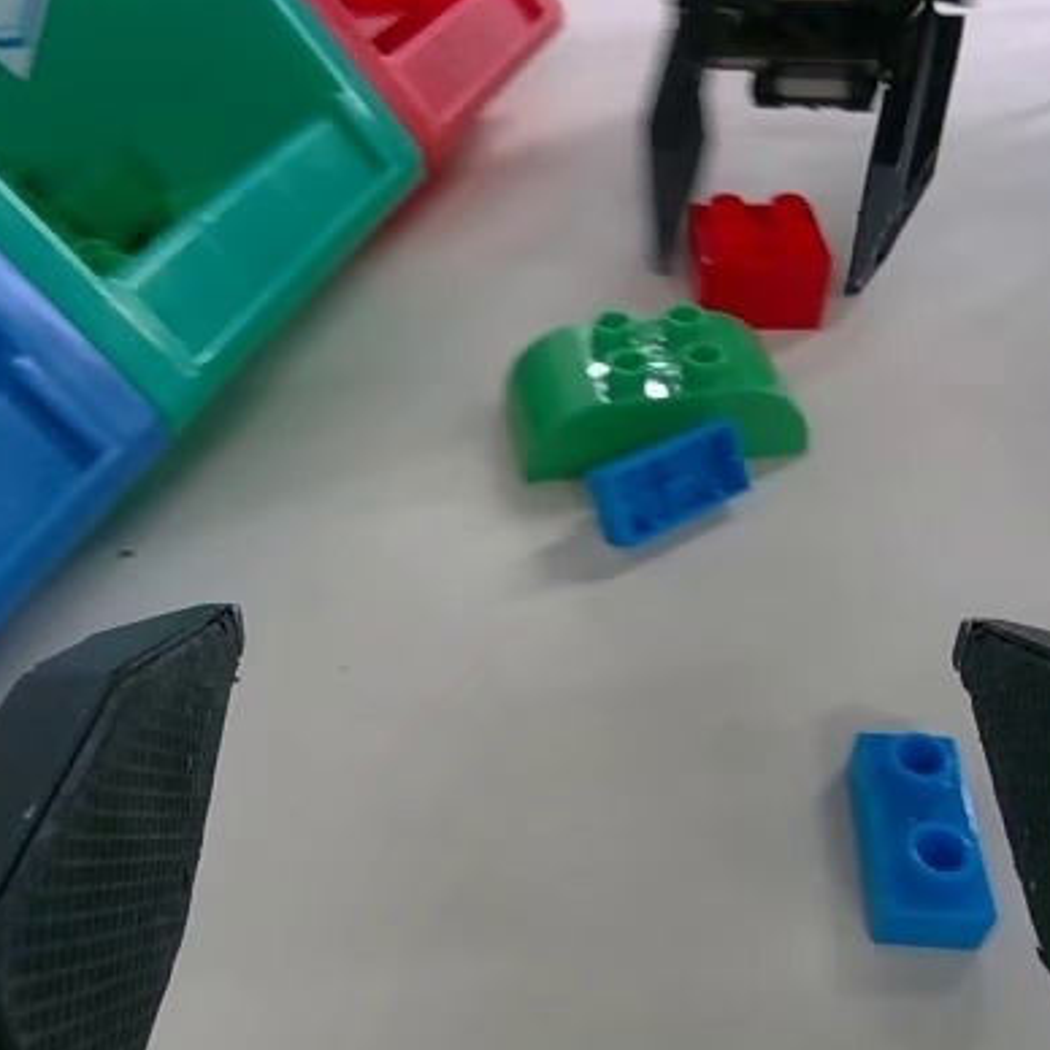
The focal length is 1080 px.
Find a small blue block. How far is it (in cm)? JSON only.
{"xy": [921, 864], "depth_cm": 15.0}
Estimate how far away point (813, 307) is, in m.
0.257
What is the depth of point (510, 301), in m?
0.274
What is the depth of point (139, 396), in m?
0.191
